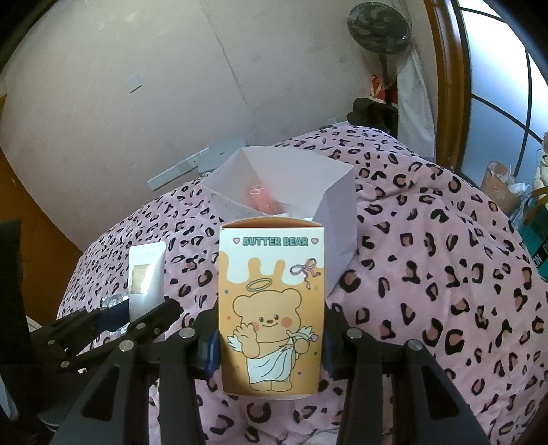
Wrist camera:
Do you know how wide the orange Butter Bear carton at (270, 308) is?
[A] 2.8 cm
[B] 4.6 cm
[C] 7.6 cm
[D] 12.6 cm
[B] 4.6 cm

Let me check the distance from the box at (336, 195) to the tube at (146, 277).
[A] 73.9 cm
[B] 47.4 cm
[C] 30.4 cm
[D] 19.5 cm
[D] 19.5 cm

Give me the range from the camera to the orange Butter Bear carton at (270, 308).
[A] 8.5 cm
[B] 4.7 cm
[A] 8.5 cm

